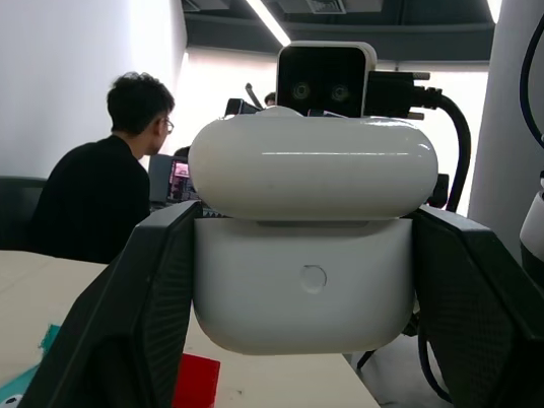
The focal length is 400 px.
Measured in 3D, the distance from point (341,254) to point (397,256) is 0.5 inches.
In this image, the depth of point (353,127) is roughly 3.2 inches.
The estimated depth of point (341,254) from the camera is 3.4 inches.
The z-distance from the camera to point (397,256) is 3.5 inches.
